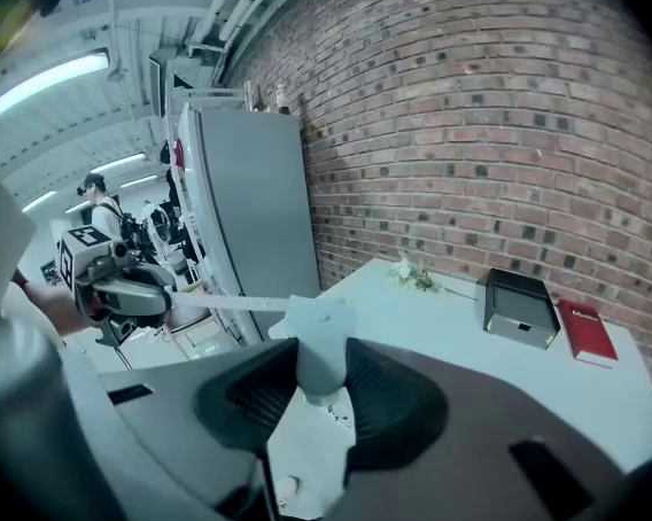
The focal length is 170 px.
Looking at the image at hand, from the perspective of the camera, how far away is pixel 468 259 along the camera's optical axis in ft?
1.765

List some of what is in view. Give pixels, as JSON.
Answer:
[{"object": "thin white tape", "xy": [227, 303]}]

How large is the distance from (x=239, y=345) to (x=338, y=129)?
1.650m

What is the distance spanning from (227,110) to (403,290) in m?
0.996

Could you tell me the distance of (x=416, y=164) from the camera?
0.551 metres

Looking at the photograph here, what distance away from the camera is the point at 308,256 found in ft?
3.409

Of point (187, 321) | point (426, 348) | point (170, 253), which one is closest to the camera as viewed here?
point (426, 348)

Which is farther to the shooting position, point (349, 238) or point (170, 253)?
point (170, 253)

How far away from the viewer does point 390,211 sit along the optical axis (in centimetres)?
70.1

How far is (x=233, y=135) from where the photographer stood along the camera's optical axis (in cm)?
57.2

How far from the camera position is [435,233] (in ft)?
1.968

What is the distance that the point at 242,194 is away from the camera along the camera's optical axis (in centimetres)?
67.5

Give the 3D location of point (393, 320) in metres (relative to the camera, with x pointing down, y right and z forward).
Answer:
(0.174, 0.193, 0.466)

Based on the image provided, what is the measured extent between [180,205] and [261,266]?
69.4 centimetres

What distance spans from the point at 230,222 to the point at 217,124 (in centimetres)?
41.0

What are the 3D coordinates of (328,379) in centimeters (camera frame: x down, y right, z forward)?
(7.1, 0.2, 9.2)

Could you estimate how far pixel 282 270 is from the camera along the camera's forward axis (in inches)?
36.14

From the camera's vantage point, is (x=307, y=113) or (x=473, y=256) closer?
(x=473, y=256)
